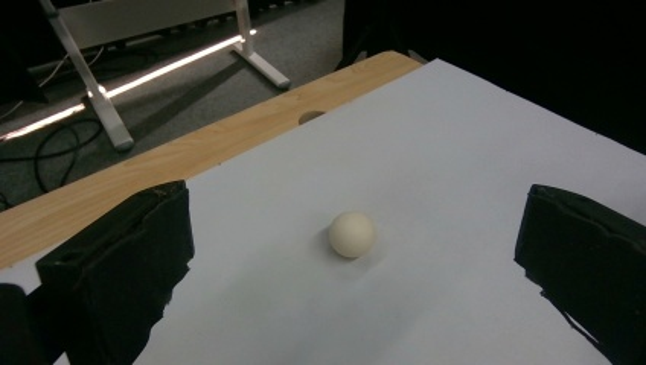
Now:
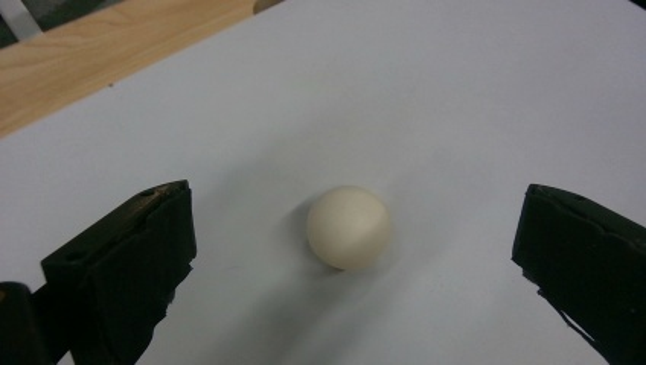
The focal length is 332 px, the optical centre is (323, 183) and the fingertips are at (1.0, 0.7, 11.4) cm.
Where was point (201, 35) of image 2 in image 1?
[267, 137]
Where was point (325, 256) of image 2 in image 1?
[338, 250]
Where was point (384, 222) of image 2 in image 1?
[371, 230]
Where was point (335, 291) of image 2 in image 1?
[343, 273]
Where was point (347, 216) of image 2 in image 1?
[349, 224]
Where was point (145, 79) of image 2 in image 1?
[238, 161]
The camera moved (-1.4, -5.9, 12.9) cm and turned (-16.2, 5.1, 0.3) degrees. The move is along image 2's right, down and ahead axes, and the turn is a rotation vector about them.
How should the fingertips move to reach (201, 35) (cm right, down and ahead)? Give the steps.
Match in image 1: (267, 137)
Lens distortion: small
Without the rotation = (267, 137) rotated by (16.2, -5.1, -0.3) degrees = (229, 33)
Shift in x = 229 − 201 = 28 px
Pixels from centre = 229 − 323 = -94 px
Depth = (focal length × move right − pixels from centre × move ahead) / shift = (332 × (-1.4) − (-94) × 12.9) / 28 = (-464.8 − (-1212.6)) / 28 = 747.8 / 28 = 26.7 cm
Right of the camera = (x − centre x) × depth / focal length = (201 − 323) × 26.7 / 332 = -9.8 cm
Down from the camera = (y − centre y) × depth / focal length = (35 − 183) × 26.7 / 332 = -11.9 cm
From the fingertips = (right, down, depth) − fingertips = (-9.8, -11.9, 26.7) − (1.0, 0.7, 11.4) = (-10.8, -12.6, 15.3) cm
Between the fingers? no
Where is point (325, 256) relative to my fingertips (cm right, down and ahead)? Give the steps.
Match in image 1: (338, 250)
Lens distortion: small
Without the rotation = (338, 250) rotated by (16.2, -5.1, -0.3) degrees = (308, 155)
Shift in y = 155 − 256 = -101 px
Pixels from centre = 155 − 183 = -28 px
Depth = (focal length × move down − pixels from centre × move ahead) / shift = (332 × (-5.9) − (-28) × 12.9) / (-101) = (-1958.8 − (-361.2)) / (-101) = -1597.6 / (-101) = 15.8 cm
Right of the camera = (x − centre x) × depth / focal length = (325 − 323) × 15.8 / 332 = 0.1 cm
Down from the camera = (y − centre y) × depth / focal length = (256 − 183) × 15.8 / 332 = 3.5 cm
From the fingertips = (right, down, depth) − fingertips = (0.1, 3.5, 15.8) − (1.0, 0.7, 11.4) = (-0.9, 2.8, 4.4) cm
Between the fingers? no
